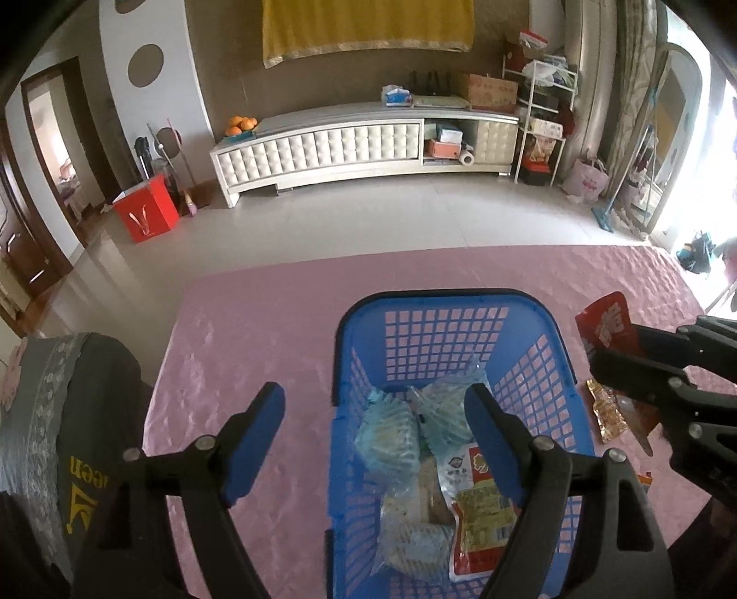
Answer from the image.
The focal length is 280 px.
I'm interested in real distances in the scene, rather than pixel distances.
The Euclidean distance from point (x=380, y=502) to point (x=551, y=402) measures 17 centimeters.
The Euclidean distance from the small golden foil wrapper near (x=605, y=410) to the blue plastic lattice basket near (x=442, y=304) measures 27 centimeters.
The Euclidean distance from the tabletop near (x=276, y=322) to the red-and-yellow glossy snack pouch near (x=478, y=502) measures 33 centimeters.
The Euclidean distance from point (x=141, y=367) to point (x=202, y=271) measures 52 centimeters.
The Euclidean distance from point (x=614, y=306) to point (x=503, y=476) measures 11 centimeters.
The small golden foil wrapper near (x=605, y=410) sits 25 centimeters from the camera.
